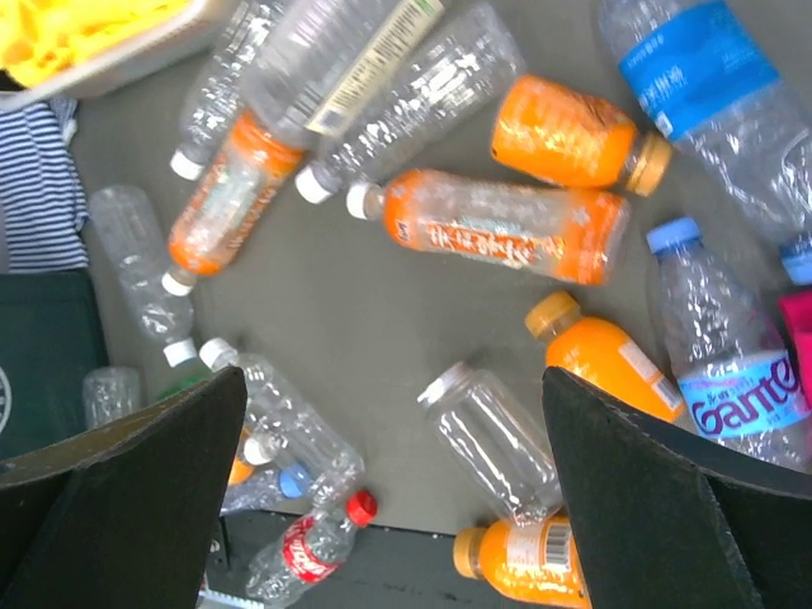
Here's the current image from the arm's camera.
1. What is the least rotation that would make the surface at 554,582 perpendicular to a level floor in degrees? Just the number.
83
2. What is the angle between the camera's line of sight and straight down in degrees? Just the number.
27
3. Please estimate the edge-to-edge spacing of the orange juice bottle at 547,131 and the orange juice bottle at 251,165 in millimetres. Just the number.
183
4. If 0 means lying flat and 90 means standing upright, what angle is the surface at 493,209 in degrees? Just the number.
19
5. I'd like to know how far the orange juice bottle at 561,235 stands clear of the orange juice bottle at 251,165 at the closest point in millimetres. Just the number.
67
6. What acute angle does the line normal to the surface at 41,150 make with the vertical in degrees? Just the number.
5
